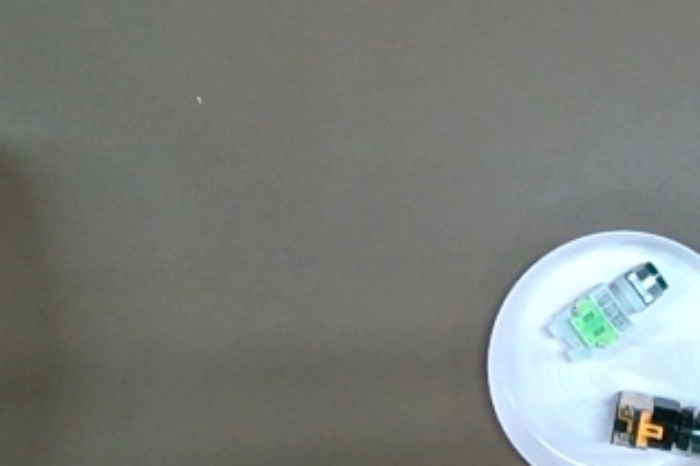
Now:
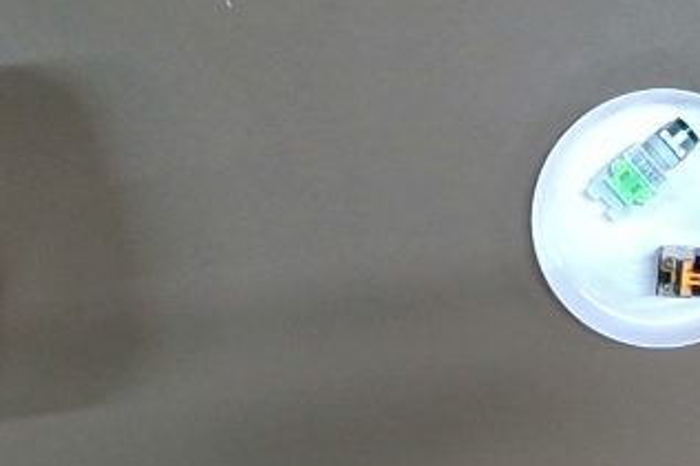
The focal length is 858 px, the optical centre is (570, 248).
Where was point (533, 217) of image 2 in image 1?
[490, 350]
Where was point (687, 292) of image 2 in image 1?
[643, 443]
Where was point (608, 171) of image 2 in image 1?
[572, 309]
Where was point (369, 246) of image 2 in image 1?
[314, 363]
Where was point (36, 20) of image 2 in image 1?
out of view
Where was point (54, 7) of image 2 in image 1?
[13, 84]
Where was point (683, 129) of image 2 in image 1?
[652, 274]
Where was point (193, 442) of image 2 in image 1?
out of view
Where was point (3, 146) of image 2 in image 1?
out of view
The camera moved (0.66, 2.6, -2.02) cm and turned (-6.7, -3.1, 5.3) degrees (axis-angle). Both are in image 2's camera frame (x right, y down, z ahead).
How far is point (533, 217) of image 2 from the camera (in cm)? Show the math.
Match in image 1: (490, 350)
Lens distortion: small
Without the rotation = (490, 350) rotated by (6.7, 3.1, -5.3) degrees = (542, 254)
Shift in y = 254 − 217 = 37 px
Pixels from centre = 254 − 248 = 6 px
Depth = (focal length × move down − pixels from centre × move ahead) ÷ shift = (858 × 2.6 − 6 × (-2.02)) ÷ 37 = (2230.8 − (-12.12)) ÷ 37 = 2242.92 ÷ 37 = 60.6 cm
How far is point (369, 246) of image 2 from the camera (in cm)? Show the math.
Match in image 1: (314, 363)
Lens distortion: small
Without the rotation = (314, 363) rotated by (6.7, 3.1, -5.3) degrees = (373, 282)
Shift in y = 282 − 246 = 36 px
Pixels from centre = 282 − 248 = 34 px
Depth = (focal length × move down − pixels from centre × move ahead) ÷ shift = (858 × 2.6 − 34 × (-2.02)) ÷ 36 = (2230.8 − (-68.68)) ÷ 36 = 2299.48 ÷ 36 = 63.9 cm
